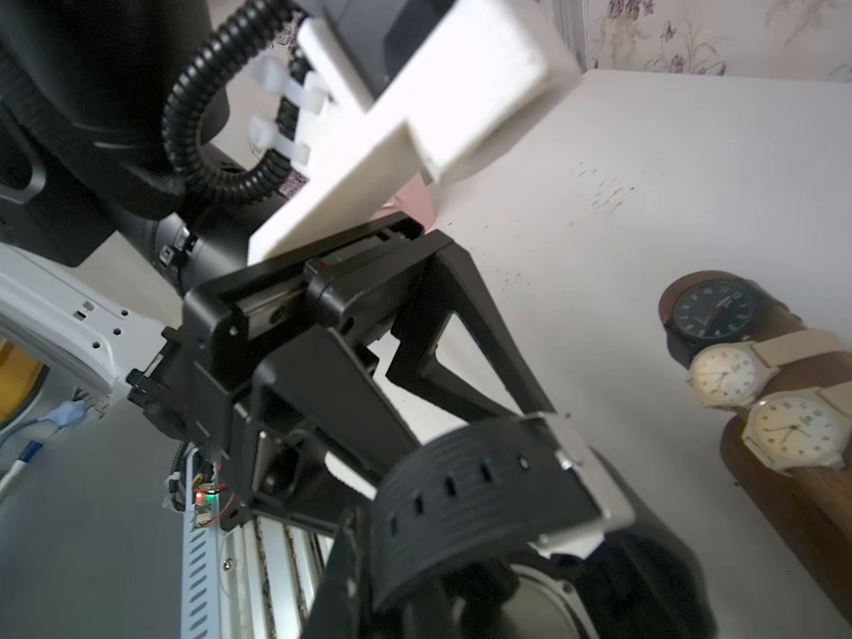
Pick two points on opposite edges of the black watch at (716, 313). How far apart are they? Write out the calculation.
Actual size: about 3.9 cm
Edge pixels: (700, 282), (731, 342)
Apparent size = sqrt((731 - 700)^2 + (342 - 282)^2) = 68 px
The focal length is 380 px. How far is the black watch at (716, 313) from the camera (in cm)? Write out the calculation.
Distance from the camera = focal length * actual size / apparent size = 380 * 3.9 / 68 = 21.8 cm
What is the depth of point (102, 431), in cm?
61.6
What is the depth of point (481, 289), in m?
0.150
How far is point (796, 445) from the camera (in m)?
0.181
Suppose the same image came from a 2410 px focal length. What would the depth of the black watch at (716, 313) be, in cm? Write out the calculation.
Distance from the camera = focal length * actual size / apparent size = 2410 * 3.9 / 68 = 138.2 cm
